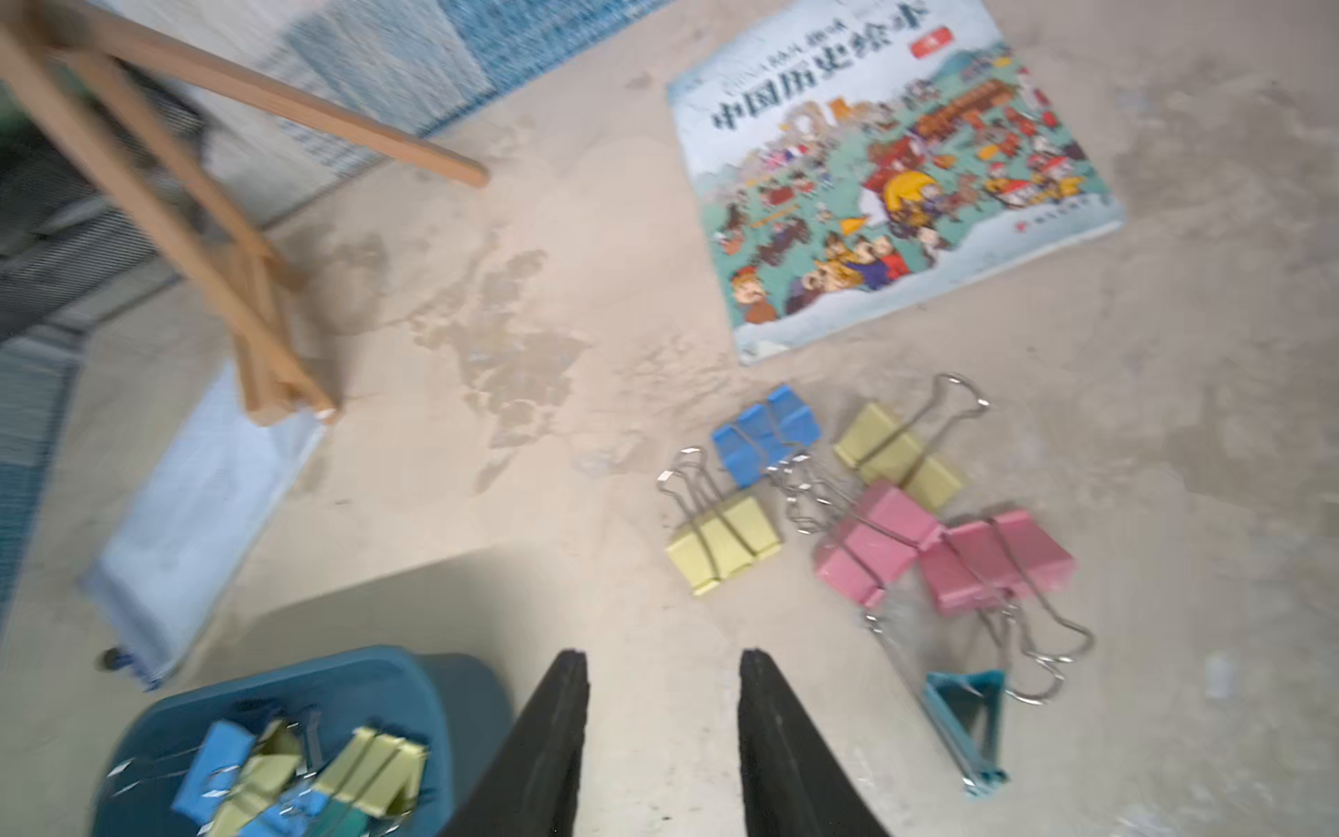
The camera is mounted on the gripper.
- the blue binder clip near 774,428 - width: 3.4 cm
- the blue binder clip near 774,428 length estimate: 5.0 cm
